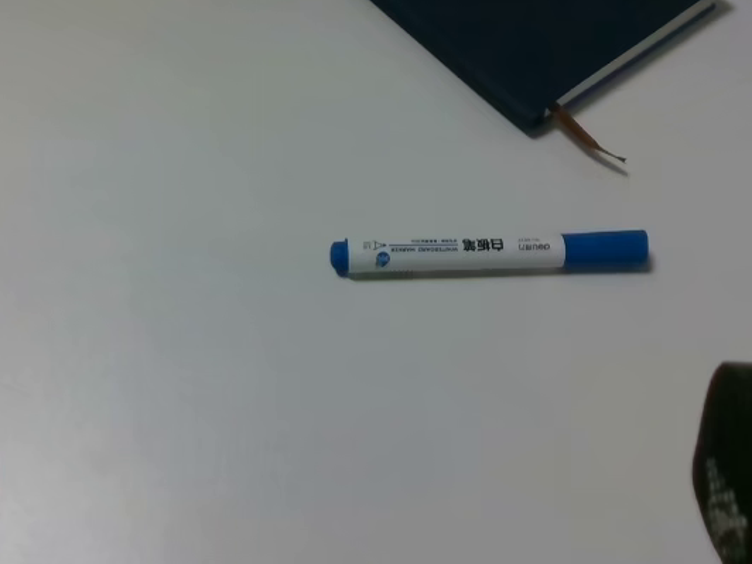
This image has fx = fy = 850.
After going 50 centimeters forward, am I still short of the pen at [491, 255]? Answer in JSON.
Answer: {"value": false}
Does the pen at [491, 255] lie left or right of the jaws? Answer in JSON.
Answer: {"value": "right"}
